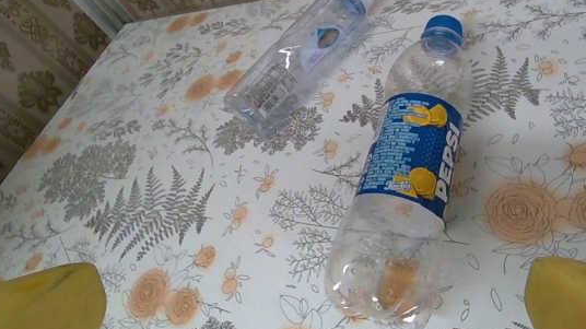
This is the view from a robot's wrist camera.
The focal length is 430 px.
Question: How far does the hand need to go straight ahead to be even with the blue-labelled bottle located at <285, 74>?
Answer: 28.9 centimetres.

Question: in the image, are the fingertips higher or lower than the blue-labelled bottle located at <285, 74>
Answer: Lower.

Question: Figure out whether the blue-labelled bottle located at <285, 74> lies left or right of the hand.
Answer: Left.

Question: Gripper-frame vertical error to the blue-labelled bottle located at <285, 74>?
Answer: Down by 5.4 centimetres.

